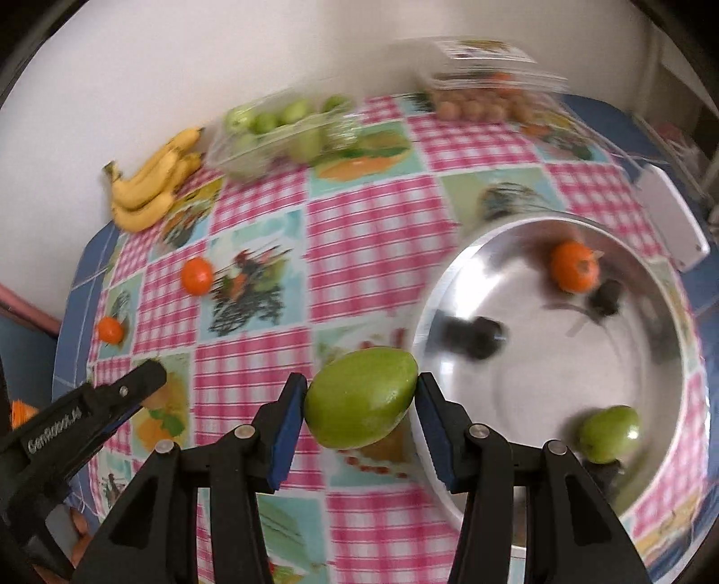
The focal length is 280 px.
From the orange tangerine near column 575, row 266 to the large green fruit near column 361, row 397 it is 7 inches.
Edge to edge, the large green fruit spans 2 inches.
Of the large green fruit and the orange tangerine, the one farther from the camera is the orange tangerine.
